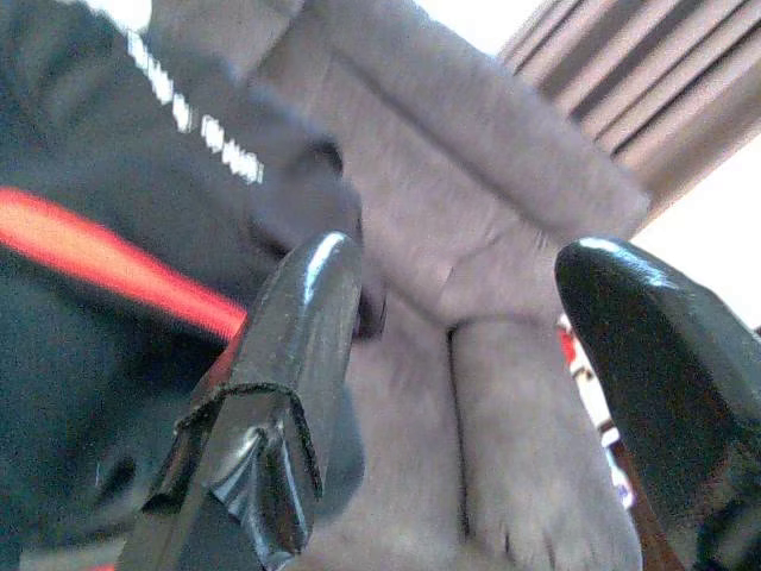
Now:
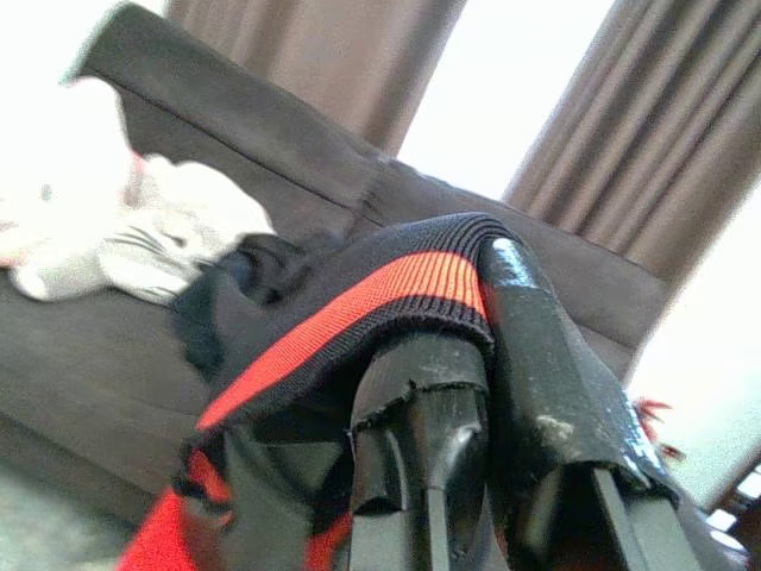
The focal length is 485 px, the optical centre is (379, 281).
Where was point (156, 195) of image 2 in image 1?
out of view
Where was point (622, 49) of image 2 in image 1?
out of view
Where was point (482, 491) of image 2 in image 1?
on the gripper
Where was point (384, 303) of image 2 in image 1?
moved
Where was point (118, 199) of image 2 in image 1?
out of view
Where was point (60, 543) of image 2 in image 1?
out of view
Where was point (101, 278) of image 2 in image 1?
out of view
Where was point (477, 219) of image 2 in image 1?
moved
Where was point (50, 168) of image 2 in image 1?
out of view
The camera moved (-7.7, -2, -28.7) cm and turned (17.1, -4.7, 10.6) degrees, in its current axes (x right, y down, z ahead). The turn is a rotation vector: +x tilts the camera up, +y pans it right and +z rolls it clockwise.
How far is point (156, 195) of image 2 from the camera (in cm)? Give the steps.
In image 1: out of view, so can't triangulate
Depth ~ 99.1 cm
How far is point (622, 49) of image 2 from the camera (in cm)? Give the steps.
In image 1: out of view, so can't triangulate
Depth ~ 137.7 cm
